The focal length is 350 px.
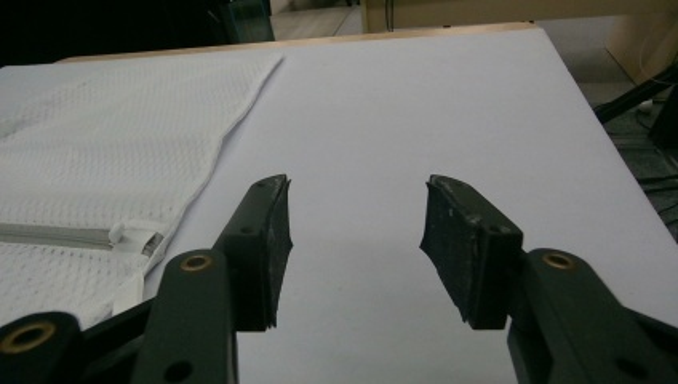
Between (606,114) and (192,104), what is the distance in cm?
114.1

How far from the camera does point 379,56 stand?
37.3 centimetres

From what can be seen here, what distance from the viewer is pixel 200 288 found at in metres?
0.062

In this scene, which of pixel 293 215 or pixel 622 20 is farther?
pixel 622 20

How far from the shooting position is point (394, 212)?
8.01 inches

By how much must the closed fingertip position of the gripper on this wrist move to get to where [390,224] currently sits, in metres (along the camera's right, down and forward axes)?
(0.021, 0.012, 0.084)

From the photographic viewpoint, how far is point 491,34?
0.373 m

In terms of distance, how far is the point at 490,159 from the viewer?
0.734 feet

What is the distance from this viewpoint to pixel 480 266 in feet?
0.249

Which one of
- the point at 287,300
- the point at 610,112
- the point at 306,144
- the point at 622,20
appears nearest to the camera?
the point at 287,300

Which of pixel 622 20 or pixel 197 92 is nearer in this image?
pixel 197 92

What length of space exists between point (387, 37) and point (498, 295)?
397 millimetres

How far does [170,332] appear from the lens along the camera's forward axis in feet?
0.175

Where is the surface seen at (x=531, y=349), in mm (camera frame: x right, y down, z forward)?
(38, 31, 67)

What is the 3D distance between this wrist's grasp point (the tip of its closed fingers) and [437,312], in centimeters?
7.3

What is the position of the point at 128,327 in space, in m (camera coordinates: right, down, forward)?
(-0.040, 0.026, 0.065)

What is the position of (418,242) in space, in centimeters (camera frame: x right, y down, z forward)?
(4.2, 2.7, 18.5)

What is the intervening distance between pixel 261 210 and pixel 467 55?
0.328m

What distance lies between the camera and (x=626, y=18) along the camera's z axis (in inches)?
51.56

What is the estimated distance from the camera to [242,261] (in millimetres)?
74

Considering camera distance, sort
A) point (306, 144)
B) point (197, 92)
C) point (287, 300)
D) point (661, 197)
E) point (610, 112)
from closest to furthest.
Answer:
point (287, 300) → point (306, 144) → point (197, 92) → point (661, 197) → point (610, 112)

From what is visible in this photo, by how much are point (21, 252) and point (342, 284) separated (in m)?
0.216

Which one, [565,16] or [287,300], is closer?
[287,300]

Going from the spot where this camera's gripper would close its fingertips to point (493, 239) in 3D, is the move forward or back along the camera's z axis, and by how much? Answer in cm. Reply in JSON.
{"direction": "back", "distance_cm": 4.0}

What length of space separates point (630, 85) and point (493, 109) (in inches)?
52.97

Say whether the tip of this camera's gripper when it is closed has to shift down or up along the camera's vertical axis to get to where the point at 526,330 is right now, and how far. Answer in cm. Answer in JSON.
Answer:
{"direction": "down", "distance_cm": 2.1}

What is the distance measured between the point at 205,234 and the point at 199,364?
17.5 cm
